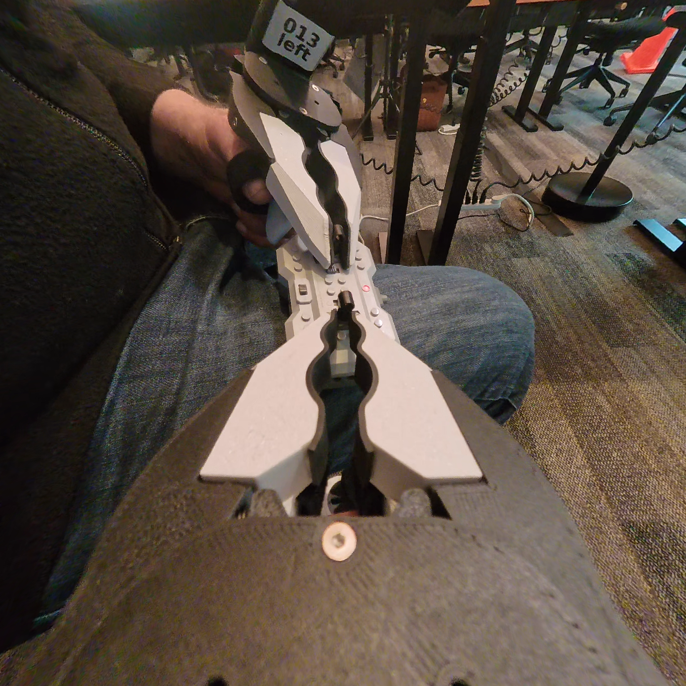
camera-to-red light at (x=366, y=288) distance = 170mm
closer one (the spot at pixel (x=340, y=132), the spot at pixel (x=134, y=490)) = The spot at pixel (x=134, y=490)
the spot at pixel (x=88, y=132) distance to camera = 148mm
